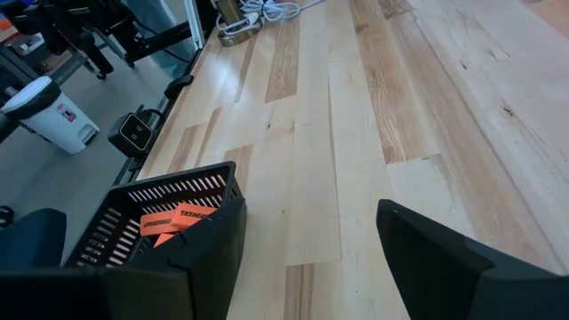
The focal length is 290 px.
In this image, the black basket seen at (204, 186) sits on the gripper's left.
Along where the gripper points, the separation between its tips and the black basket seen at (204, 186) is 14 centimeters.
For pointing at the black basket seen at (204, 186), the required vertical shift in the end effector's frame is down.
